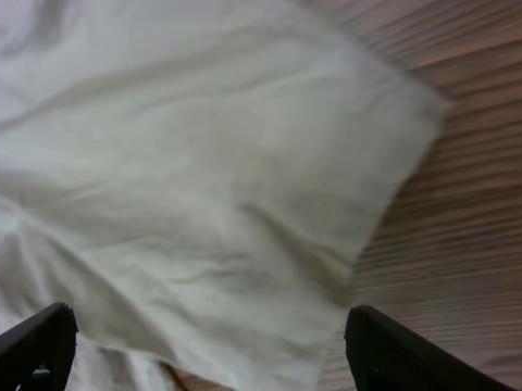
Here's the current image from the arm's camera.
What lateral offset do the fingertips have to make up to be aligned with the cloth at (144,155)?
4.6 cm to the left

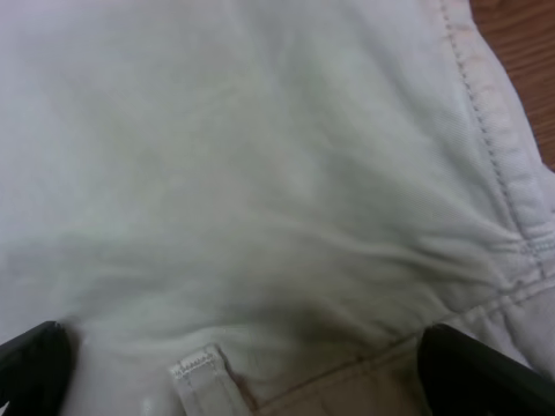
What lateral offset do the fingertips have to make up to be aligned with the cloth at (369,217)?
3.4 cm to the right

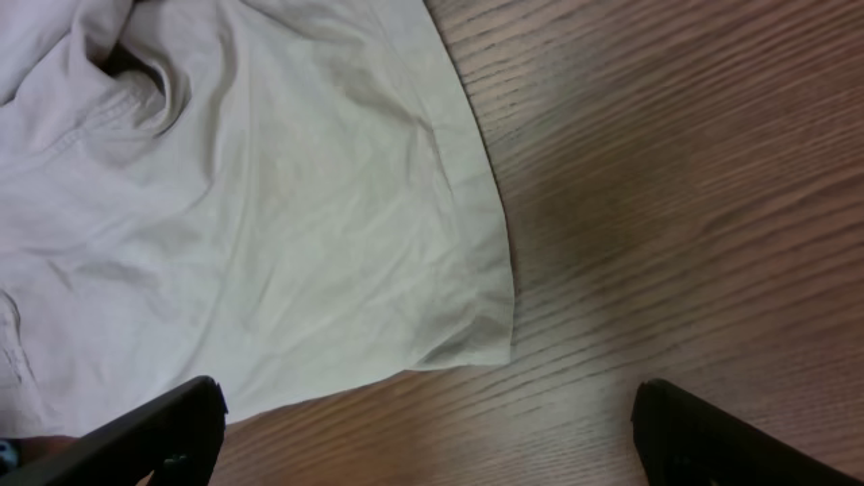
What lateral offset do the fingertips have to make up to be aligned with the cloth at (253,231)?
12.6 cm to the left

